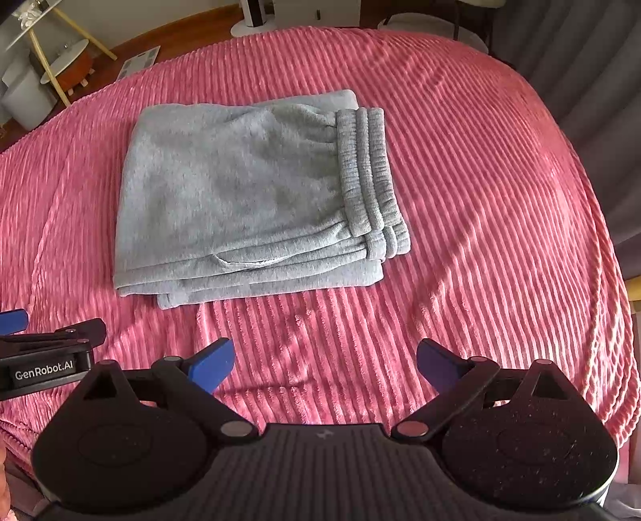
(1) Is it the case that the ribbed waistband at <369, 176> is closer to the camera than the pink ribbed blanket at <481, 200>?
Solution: Yep.
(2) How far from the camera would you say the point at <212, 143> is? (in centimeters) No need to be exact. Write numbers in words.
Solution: Thirty-one centimetres.
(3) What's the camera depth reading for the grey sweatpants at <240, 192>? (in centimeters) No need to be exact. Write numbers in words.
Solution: Thirty-one centimetres.
